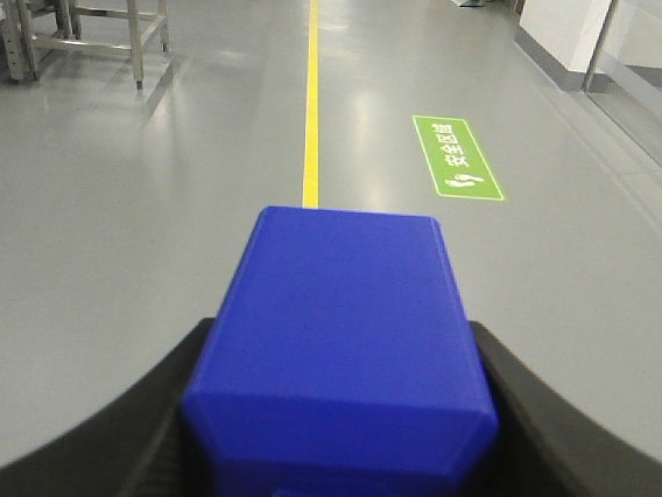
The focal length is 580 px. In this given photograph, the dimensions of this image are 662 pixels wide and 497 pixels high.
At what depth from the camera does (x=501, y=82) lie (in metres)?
3.273

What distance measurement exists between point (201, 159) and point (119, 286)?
75.7 centimetres

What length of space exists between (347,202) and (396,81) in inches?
52.68

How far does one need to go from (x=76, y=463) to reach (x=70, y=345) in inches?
57.66

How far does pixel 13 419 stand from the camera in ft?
4.025

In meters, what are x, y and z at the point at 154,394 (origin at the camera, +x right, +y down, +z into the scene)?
(-0.026, 0.022, 0.088)

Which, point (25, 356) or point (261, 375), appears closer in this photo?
point (261, 375)

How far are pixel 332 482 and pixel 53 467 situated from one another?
0.038 meters

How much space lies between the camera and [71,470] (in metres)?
0.068

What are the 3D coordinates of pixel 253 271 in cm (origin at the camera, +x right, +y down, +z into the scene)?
(-1.6, 0.5, 11.8)

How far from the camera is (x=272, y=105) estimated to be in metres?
2.663

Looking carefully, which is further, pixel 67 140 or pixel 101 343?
pixel 67 140

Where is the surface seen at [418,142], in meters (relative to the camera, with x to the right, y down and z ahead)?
(0.388, -0.464, 2.504)

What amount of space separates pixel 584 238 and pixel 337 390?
2.130 meters

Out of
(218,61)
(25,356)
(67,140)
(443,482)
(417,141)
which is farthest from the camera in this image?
(218,61)

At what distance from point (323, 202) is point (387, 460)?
6.407 feet

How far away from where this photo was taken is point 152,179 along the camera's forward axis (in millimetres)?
2043

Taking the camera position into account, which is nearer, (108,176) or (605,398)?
(605,398)

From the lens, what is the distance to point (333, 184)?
2133 mm

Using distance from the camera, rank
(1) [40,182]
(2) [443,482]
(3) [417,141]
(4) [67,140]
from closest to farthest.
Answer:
(2) [443,482]
(1) [40,182]
(4) [67,140]
(3) [417,141]

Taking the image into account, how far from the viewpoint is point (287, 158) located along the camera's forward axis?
7.451 ft

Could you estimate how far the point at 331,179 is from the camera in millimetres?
2171

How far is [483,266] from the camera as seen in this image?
1.819m
